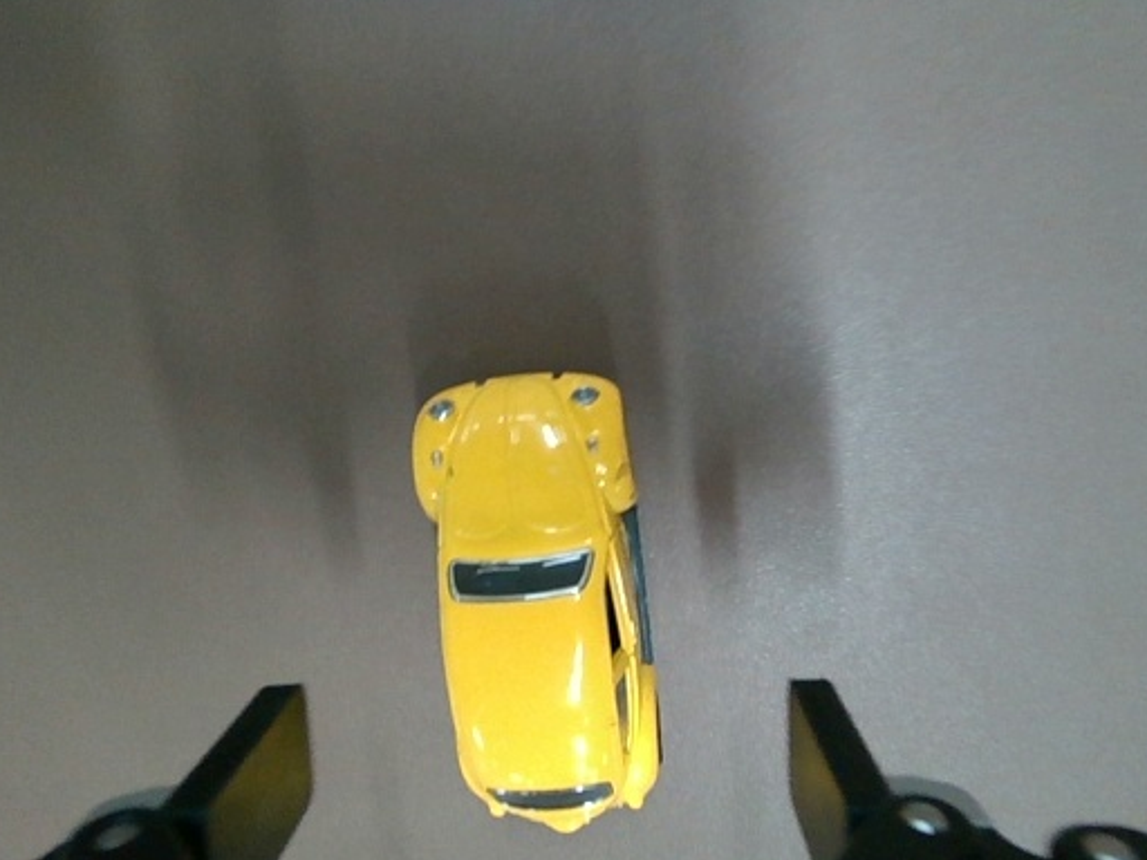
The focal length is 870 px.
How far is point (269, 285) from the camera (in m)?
0.201
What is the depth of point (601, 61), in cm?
18.9
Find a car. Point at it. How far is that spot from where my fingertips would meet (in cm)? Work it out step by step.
Where the fingertips would meet: at (551, 697), depth ≈ 16.4 cm
Car: at (525, 484), depth ≈ 16.3 cm
Ahead = object depth - fingertip depth = 16.3 - 16.4 = -0.1 cm
Right of the fingertips ≈ -0.5 cm
Down from the fingertips ≈ -4.0 cm
Total distance = √(ahead² + right² + down²) = √((-0.1)² + (-0.5)² + (-4.0)²) = 4.0 cm
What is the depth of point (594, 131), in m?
0.192
